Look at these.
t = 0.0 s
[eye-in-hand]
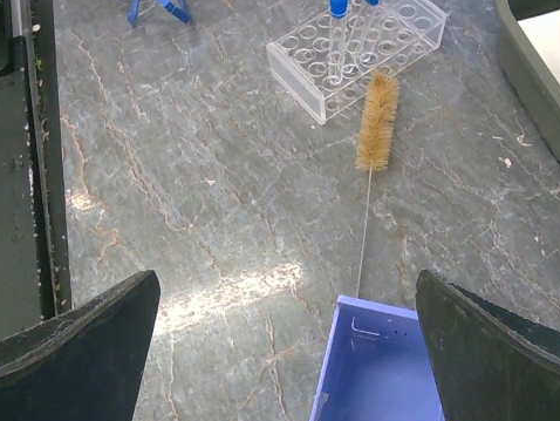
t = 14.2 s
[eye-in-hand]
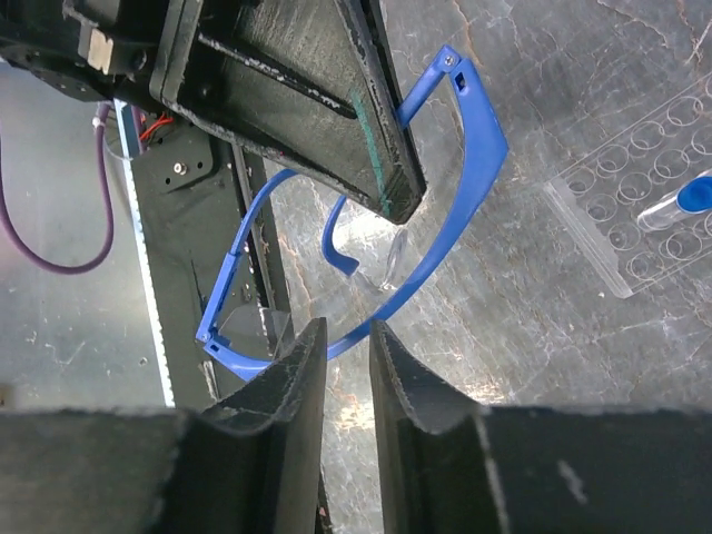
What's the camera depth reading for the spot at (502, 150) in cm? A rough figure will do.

Measured from the camera, the spot at (502, 150) is 12 centimetres away.

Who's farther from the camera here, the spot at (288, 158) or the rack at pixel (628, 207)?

In terms of distance to the camera, between the spot at (288, 158) and the rack at pixel (628, 207) the larger belongs to the rack at pixel (628, 207).

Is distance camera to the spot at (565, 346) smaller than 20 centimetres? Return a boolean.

False

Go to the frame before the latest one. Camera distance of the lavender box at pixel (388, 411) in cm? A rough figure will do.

The distance between the lens and the lavender box at pixel (388, 411) is 28 centimetres.

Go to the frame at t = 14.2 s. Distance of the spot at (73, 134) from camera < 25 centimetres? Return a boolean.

False

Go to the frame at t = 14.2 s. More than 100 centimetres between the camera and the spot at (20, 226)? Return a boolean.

False

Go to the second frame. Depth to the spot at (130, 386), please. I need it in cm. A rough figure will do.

From the lens, the spot at (130, 386) is about 42 centimetres away.

